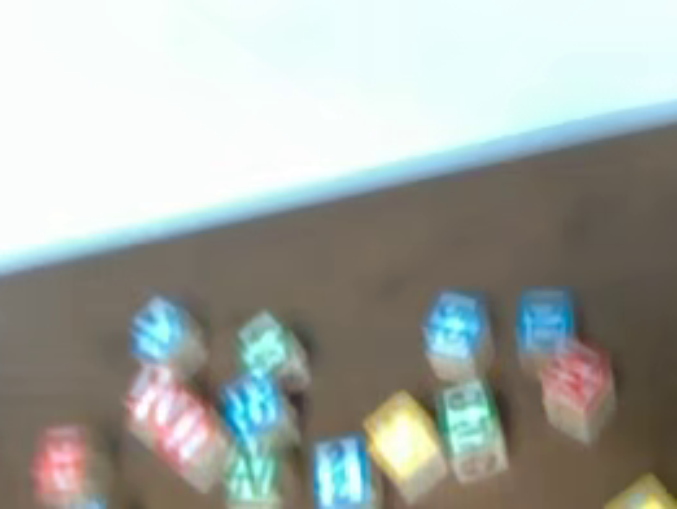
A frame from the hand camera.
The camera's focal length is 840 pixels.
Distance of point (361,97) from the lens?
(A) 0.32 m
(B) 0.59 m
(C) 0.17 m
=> B
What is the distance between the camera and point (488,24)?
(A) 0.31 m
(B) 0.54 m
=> B
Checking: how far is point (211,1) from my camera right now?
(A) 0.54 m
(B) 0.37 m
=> A
